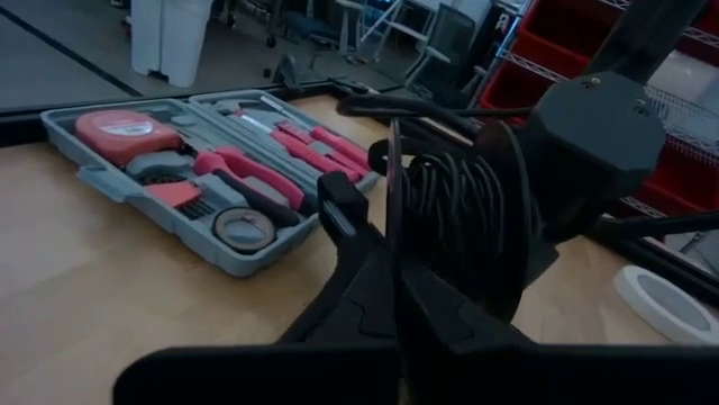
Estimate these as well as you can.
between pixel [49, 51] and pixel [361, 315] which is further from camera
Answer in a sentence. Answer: Depth comparison of pixel [49, 51] and pixel [361, 315]: the farther is pixel [49, 51].
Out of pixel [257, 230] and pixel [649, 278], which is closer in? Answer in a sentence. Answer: Of pixel [257, 230] and pixel [649, 278], the shallower in depth is pixel [257, 230].
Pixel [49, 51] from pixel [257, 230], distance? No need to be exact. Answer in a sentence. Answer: The distance from pixel [49, 51] to pixel [257, 230] is 268 centimetres.
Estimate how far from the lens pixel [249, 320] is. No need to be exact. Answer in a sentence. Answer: The camera is separated from pixel [249, 320] by 22 centimetres.
